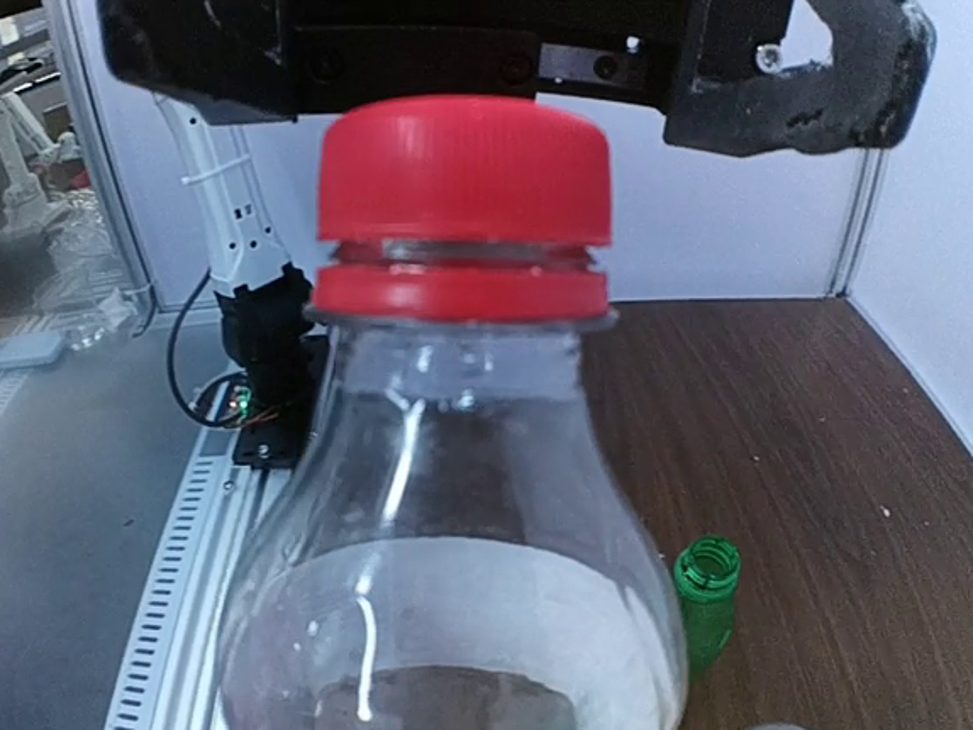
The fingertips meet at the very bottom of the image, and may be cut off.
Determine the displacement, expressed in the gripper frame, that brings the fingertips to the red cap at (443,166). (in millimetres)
left 1 / up 86 / back 8
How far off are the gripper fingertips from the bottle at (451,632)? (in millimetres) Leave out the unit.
51
